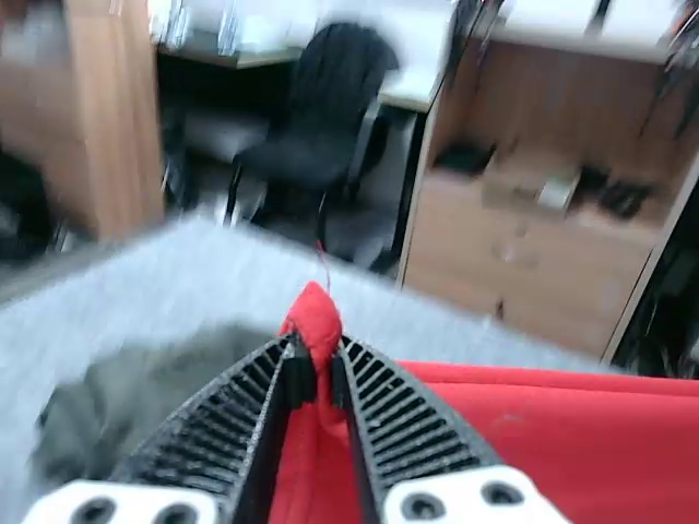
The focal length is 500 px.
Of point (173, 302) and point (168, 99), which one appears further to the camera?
point (168, 99)

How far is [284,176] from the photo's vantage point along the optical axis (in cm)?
158.9

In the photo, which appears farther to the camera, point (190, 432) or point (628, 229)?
point (628, 229)

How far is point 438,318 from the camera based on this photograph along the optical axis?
58.2 cm

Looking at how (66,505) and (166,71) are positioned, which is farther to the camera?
(166,71)

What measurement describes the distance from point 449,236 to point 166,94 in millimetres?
1451

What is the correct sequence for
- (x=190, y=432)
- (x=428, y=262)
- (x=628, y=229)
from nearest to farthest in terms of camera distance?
(x=190, y=432) → (x=628, y=229) → (x=428, y=262)

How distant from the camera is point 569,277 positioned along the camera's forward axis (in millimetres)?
1180

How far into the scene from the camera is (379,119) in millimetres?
1605

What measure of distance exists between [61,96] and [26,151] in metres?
0.414

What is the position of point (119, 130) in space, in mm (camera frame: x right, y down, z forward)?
(-764, -445, 1762)

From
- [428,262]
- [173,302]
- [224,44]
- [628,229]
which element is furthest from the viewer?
[224,44]

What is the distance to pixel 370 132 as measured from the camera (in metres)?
1.569

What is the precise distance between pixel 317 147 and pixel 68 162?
91.2 cm

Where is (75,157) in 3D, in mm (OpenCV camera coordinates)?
(-925, -352, 1776)

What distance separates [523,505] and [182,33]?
6.732 ft

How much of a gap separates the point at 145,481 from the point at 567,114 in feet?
4.554

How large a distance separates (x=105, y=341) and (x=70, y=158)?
1.542m

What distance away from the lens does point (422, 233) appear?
132.9 centimetres

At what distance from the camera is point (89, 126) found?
167.6cm

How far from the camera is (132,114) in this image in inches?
69.93

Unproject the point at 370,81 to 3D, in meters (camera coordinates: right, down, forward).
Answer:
(0.114, -0.578, 1.642)

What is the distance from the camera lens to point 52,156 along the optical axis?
1.857 m
